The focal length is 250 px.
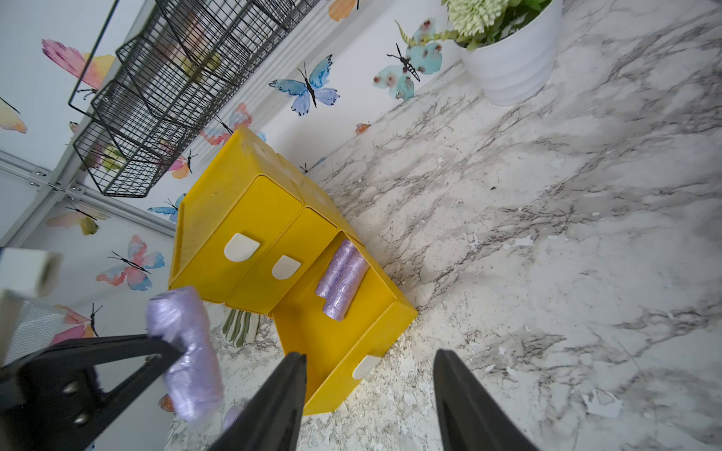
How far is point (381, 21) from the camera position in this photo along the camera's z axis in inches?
18.23

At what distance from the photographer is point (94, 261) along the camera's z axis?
643 mm

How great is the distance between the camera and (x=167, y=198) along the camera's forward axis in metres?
0.730

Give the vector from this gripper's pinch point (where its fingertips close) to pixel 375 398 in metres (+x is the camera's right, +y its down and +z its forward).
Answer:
(0.016, 0.165, 0.239)

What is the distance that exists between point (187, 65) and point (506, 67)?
21.46 inches

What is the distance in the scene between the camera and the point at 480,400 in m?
0.068

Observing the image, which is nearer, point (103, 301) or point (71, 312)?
point (71, 312)

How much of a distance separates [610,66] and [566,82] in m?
0.046

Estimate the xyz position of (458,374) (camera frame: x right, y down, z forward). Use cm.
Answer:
(2.9, 4.3, 7.8)

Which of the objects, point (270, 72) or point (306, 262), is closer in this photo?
point (306, 262)

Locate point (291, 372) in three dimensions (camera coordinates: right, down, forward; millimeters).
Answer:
(-23, 45, 81)

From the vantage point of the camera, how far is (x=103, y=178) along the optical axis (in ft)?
2.088

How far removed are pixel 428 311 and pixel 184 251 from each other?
0.339 meters

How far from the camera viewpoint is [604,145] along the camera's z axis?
29.9 cm

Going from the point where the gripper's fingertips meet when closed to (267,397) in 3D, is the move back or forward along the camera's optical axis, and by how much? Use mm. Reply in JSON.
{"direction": "back", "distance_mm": 26}

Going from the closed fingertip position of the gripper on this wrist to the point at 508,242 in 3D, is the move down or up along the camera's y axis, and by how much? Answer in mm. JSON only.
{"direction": "up", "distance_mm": 29}

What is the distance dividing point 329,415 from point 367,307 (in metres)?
0.149

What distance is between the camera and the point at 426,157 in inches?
18.09

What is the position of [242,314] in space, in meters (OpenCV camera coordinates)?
(-0.274, 0.192, 0.575)

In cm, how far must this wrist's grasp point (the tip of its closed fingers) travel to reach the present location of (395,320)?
23.7

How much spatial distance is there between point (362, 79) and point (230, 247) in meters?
0.415

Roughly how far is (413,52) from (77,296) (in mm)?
917

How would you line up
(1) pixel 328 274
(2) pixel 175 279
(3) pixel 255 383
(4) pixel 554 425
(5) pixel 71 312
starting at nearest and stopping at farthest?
(4) pixel 554 425
(2) pixel 175 279
(1) pixel 328 274
(3) pixel 255 383
(5) pixel 71 312

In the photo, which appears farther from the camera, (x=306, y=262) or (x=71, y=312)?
(x=71, y=312)

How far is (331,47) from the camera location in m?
0.487

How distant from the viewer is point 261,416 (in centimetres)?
6.3

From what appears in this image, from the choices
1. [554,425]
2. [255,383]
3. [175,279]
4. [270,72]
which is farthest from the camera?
[270,72]
